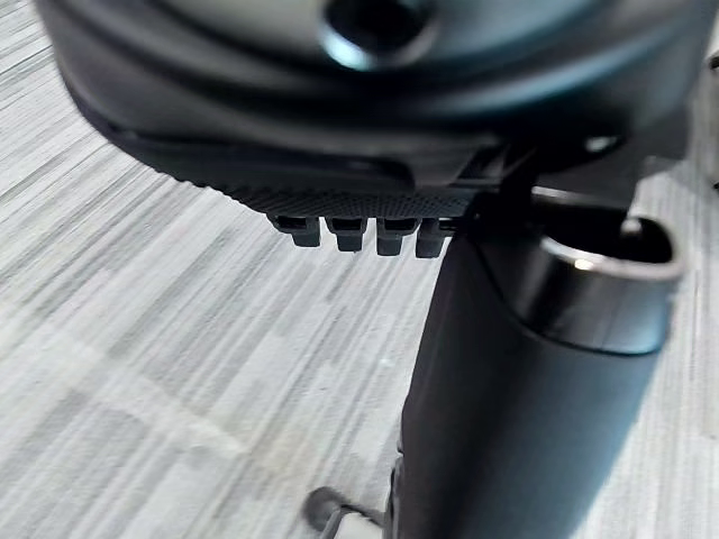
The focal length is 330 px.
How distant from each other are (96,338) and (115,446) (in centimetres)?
17.2

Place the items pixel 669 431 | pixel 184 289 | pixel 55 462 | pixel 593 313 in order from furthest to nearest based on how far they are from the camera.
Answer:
1. pixel 669 431
2. pixel 184 289
3. pixel 55 462
4. pixel 593 313

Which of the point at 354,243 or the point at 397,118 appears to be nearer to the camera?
the point at 397,118

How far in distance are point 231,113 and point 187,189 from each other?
760 mm

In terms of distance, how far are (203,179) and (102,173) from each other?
804mm

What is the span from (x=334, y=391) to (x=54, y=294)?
1.619ft

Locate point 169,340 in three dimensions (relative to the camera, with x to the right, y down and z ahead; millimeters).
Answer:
(-350, 92, 572)

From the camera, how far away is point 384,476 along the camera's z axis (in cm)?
60.0

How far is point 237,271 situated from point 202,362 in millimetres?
181

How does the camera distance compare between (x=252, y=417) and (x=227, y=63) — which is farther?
(x=252, y=417)

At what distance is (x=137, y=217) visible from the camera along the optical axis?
63.9 cm

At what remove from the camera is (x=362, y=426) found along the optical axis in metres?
0.62

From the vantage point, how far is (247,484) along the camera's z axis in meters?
0.53

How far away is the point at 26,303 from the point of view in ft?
1.73

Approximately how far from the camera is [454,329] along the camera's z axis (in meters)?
0.05

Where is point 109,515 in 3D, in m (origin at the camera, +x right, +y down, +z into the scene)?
(-0.375, 0.325, 0.467)

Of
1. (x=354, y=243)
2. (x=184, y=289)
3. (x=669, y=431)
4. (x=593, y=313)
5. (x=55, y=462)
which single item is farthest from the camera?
(x=669, y=431)

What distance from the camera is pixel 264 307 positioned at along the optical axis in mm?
646

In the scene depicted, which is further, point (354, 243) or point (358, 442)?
point (358, 442)

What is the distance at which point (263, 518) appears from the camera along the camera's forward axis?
20.63 inches

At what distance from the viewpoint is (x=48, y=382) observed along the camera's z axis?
496 millimetres

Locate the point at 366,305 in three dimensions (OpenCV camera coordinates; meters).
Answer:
(-0.016, 0.041, 0.715)

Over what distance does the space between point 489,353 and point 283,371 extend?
24.15 inches
